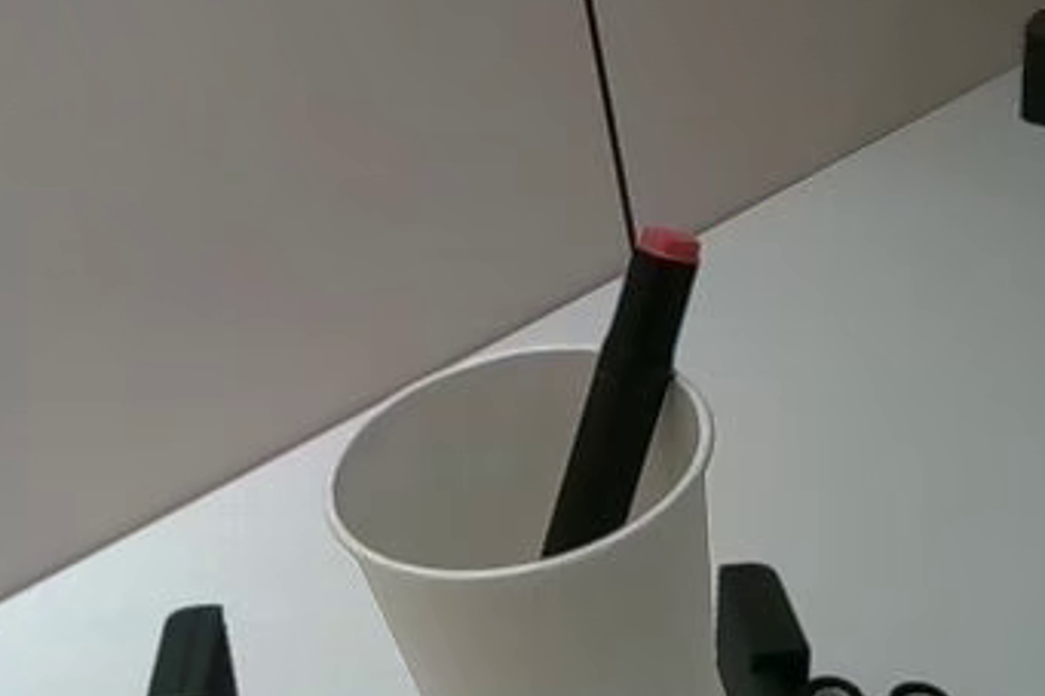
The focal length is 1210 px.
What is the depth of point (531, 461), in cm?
31.8
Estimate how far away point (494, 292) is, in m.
0.55
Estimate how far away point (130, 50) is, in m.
0.44
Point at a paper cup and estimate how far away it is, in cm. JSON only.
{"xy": [565, 682], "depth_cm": 25.2}
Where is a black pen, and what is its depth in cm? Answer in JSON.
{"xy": [635, 360], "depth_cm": 27.7}
